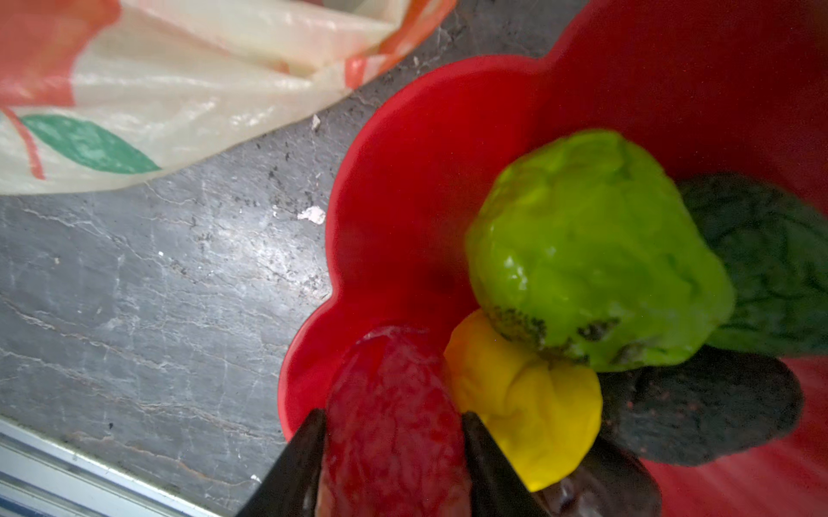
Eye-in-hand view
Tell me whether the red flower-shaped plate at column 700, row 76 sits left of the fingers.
Nope.

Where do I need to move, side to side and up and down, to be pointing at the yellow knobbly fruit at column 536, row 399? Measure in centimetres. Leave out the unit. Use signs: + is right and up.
4.8, 0.4

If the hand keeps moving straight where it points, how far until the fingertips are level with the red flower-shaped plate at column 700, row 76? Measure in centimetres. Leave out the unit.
4.4

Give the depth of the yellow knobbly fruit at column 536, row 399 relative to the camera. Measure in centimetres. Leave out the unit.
9.7

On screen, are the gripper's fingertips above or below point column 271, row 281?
Below.

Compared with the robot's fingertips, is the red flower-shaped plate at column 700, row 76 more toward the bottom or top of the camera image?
Top.

